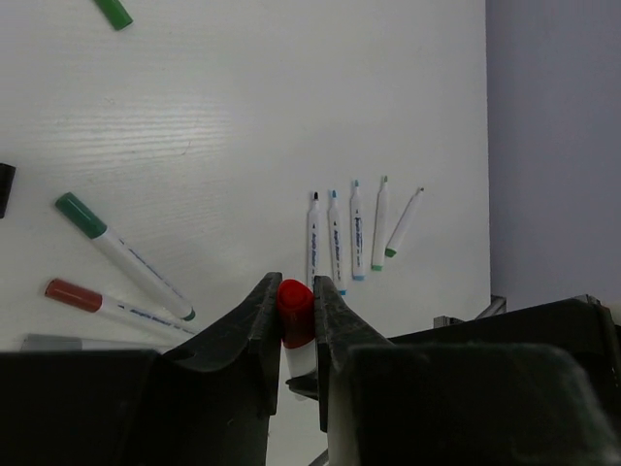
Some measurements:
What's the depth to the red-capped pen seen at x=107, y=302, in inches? 9.8 inches
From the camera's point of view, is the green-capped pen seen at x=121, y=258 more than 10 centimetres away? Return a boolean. true
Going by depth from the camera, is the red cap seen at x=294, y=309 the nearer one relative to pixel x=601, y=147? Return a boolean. true
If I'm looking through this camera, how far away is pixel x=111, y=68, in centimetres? 24.2 centimetres
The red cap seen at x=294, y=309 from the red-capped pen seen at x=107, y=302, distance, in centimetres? 18.5 centimetres
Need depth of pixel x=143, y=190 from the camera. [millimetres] 262 millimetres
